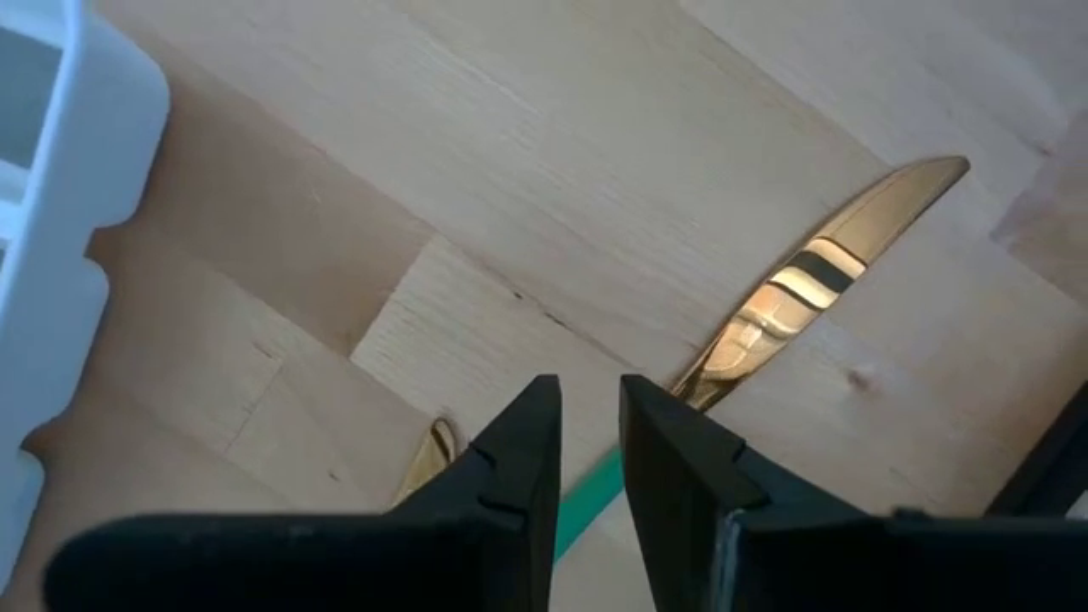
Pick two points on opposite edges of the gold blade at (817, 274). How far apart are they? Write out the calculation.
Real span ≈ 1.8 cm
Endpoints: (797, 252), (837, 296)
Span in pixels = √((837 - 797)² + (296 - 252)²) = 59 px
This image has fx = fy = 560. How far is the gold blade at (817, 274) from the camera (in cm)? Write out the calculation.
Depth = focal length × real span / span in pixels = 560 × 1.8 / 59 = 17.1 cm
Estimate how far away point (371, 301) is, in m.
0.168
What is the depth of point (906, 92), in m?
0.164
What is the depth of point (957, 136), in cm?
16.5
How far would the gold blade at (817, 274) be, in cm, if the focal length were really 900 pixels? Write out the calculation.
Depth = focal length × real span / span in pixels = 900 × 1.8 / 59 = 27.5 cm
